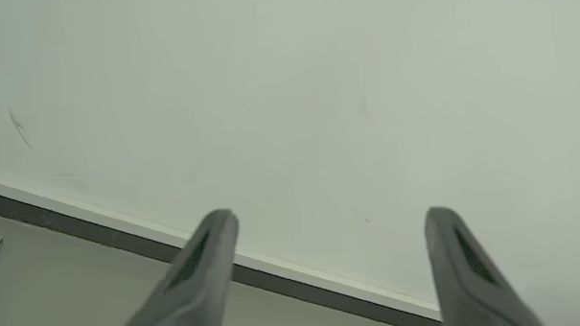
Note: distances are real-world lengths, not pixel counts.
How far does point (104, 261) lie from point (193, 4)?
43.0 cm

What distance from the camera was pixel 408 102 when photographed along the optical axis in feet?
2.073

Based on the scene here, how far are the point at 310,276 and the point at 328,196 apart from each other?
0.515 feet

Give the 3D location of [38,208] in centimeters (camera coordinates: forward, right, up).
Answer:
(75.5, -39.7, -7.3)

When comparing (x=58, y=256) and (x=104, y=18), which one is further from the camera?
(x=58, y=256)

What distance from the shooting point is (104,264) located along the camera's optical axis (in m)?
0.757

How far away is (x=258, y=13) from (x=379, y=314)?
54.6 cm

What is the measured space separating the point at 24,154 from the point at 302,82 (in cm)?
43.7

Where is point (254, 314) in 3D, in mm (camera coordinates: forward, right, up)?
(765, -58, -250)

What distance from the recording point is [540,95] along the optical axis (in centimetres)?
61.0

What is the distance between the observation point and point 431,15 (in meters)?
0.578

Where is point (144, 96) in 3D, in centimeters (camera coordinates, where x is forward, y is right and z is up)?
(66.2, -20.0, 9.2)

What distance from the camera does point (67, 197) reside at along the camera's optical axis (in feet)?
2.461

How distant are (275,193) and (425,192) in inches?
8.95

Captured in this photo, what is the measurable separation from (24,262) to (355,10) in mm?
602

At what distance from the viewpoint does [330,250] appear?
2.494ft

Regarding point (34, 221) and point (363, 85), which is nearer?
point (363, 85)

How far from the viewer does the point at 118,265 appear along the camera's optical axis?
0.762 metres

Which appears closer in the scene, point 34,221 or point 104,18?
point 104,18

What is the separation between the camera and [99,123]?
68.8cm

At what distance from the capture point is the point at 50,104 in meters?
0.681
